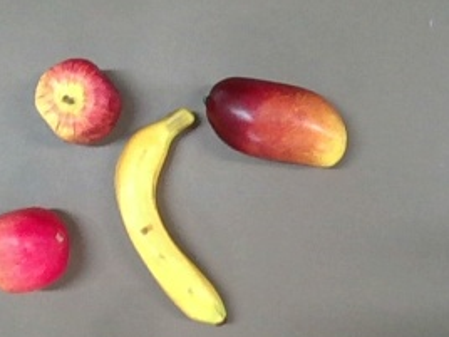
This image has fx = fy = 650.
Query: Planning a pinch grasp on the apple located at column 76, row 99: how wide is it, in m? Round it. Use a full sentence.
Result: From the image, the width of the apple located at column 76, row 99 is estimated at 0.07 m.
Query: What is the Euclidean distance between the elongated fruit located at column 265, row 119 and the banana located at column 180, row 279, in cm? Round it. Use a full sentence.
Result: The direct distance between the elongated fruit located at column 265, row 119 and the banana located at column 180, row 279 works out to 15 cm.
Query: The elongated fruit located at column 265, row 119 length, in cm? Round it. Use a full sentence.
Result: The longest measurement of the elongated fruit located at column 265, row 119 is around 12 cm.
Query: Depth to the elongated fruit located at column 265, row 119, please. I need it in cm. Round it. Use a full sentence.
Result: The elongated fruit located at column 265, row 119 appears at a camera distance of 52 cm.
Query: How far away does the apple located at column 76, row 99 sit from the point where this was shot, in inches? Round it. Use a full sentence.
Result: Looking through the camera, the apple located at column 76, row 99 is about 21 in away.
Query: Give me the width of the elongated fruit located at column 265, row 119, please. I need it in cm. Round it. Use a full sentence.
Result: A gripper closing on the elongated fruit located at column 265, row 119 needs an opening of about 6 cm.
